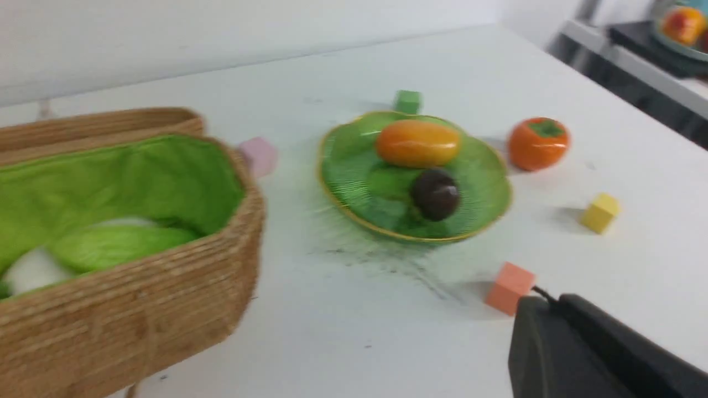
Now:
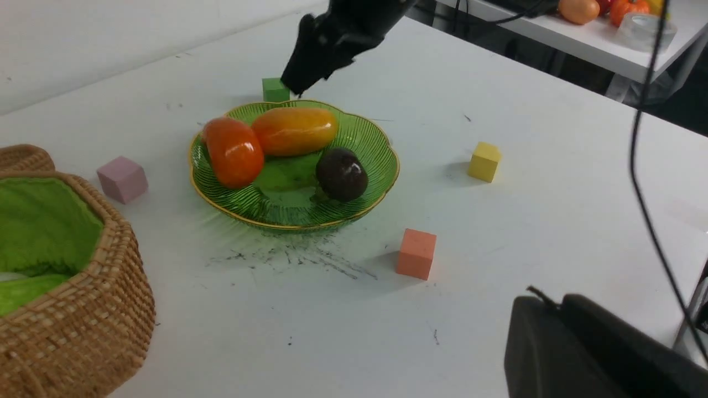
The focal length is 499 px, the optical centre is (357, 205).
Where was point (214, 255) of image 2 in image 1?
[318, 244]
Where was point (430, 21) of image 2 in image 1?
[569, 60]
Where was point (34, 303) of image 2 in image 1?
[173, 251]
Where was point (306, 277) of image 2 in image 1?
[398, 286]
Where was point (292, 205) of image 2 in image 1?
[397, 214]
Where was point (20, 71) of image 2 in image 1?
[185, 43]
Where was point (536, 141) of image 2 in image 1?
[661, 204]
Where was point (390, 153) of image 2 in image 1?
[505, 184]
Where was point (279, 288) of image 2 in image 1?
[371, 290]
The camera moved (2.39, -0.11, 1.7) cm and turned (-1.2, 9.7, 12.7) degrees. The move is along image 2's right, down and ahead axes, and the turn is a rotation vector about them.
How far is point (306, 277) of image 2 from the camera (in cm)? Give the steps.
In image 1: (398, 286)
Lens distortion: small
Corrected for the turn = (398, 286) rotated by (1.2, -9.7, -12.7) degrees = (330, 274)
Parallax in x = 330 - 306 = 24 px
Pixels from centre = 330 - 357 = -27 px
Depth = (focal length * move right - pixels from centre * move ahead) / parallax = (499 * 2.39 - (-27) * 1.7) / 24 = (1192.61 - (-45.9)) / 24 = 1238.51 / 24 = 51.6 cm
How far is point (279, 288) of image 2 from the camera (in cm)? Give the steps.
In image 1: (371, 290)
Lens distortion: small
Corrected for the turn = (371, 290) rotated by (1.2, -9.7, -12.7) degrees = (304, 284)
Parallax in x = 304 - 279 = 25 px
Pixels from centre = 304 - 357 = -53 px
Depth = (focal length * move right - pixels from centre * move ahead) / parallax = (499 * 2.39 - (-53) * 1.7) / 25 = (1192.61 - (-90.1)) / 25 = 1282.71 / 25 = 51.3 cm
